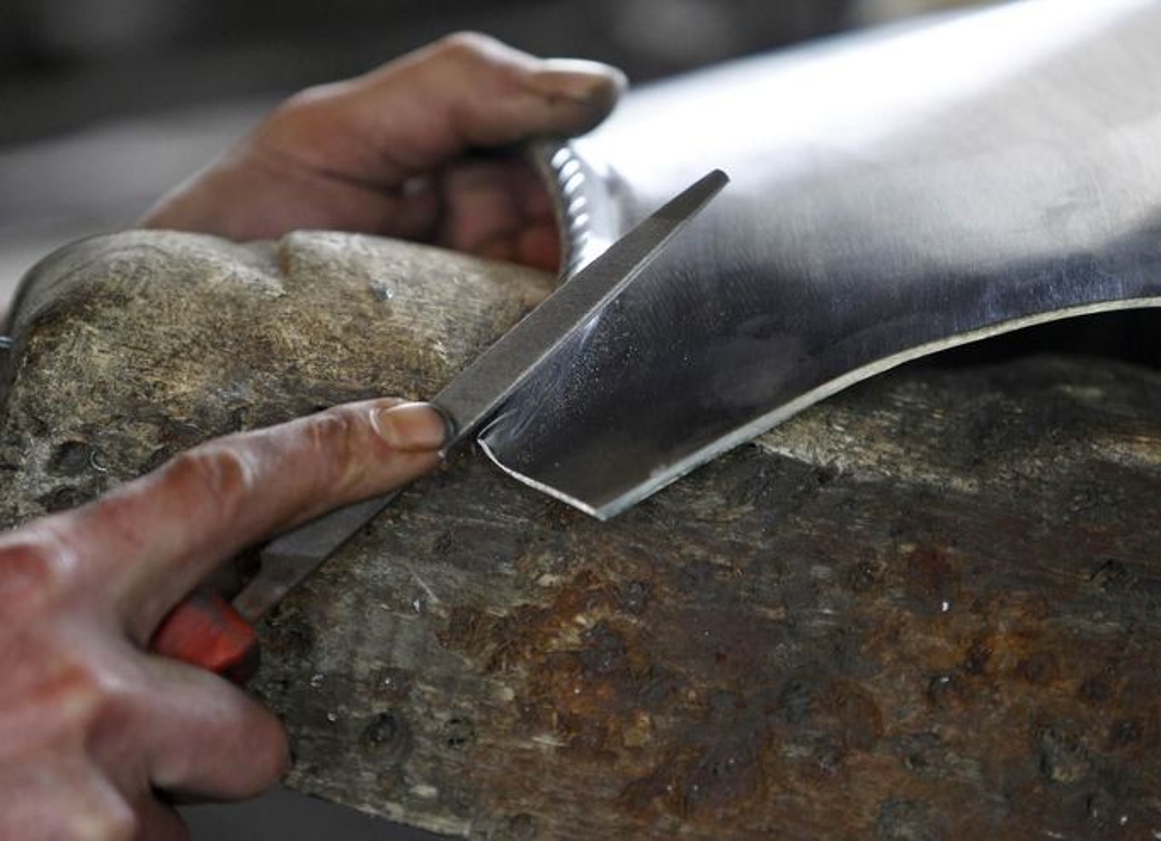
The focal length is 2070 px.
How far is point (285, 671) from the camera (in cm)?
54.6
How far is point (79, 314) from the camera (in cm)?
56.3
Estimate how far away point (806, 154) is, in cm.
60.3
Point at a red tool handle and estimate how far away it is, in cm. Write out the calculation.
Position in the image: (210, 637)
Endpoints: (165, 617), (257, 659)
Size in the image = sqrt((257 - 165)^2 + (659 - 617)^2) = 101 px
Real size: about 2.5 cm
Depth = focal length * real size / size in the image = 2070 * 2.5 / 101 = 51.2 cm
